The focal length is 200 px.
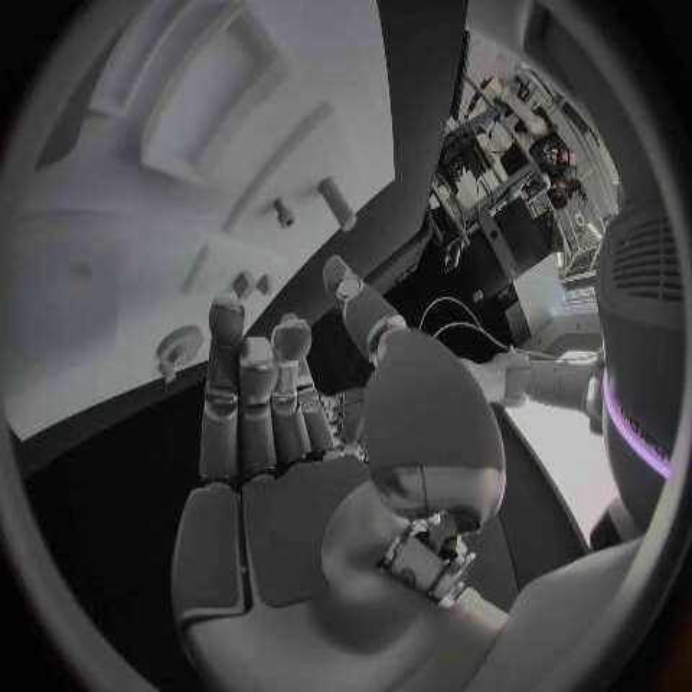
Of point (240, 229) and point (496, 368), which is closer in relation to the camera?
point (240, 229)

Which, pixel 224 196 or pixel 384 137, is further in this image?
pixel 384 137

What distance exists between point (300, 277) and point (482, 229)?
1.22 m

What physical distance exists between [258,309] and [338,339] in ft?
6.29

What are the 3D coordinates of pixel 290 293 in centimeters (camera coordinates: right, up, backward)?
(-9.4, 7.9, -35.9)

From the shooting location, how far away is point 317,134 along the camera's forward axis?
10.9 cm

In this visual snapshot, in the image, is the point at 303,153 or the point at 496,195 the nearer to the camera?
the point at 303,153

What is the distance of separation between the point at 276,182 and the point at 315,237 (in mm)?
119

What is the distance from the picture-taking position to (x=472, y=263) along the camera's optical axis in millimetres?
1065

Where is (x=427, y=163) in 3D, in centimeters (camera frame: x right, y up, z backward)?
(14.2, 23.6, -24.5)

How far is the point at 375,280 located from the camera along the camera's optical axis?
0.95 metres

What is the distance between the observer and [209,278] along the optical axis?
0.527 ft

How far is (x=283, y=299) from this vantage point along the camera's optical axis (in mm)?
355

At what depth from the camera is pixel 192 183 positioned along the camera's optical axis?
0.261ft

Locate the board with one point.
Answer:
(159,260)

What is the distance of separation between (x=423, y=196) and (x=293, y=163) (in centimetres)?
36.4

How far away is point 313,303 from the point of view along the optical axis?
0.55 meters

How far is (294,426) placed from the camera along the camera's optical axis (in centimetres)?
10.2
